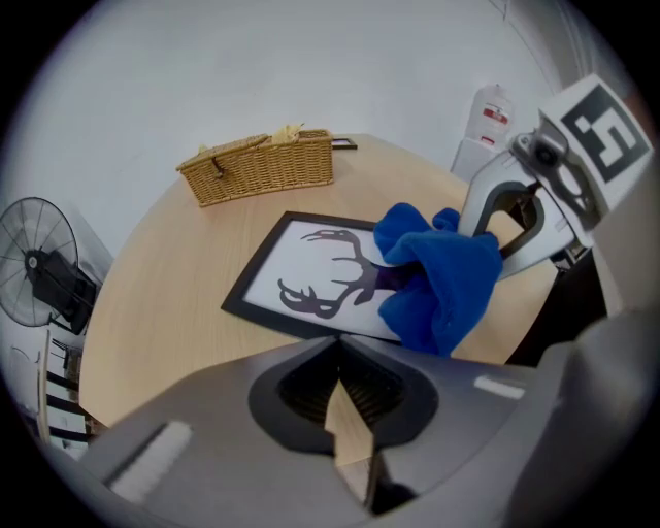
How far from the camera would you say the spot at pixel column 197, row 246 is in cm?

19.7 cm

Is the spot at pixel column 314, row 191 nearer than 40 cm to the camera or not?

yes

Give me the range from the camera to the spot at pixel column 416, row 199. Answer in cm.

25.4 cm

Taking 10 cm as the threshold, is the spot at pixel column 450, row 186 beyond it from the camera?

yes

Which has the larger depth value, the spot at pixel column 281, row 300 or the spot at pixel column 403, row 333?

the spot at pixel column 281, row 300

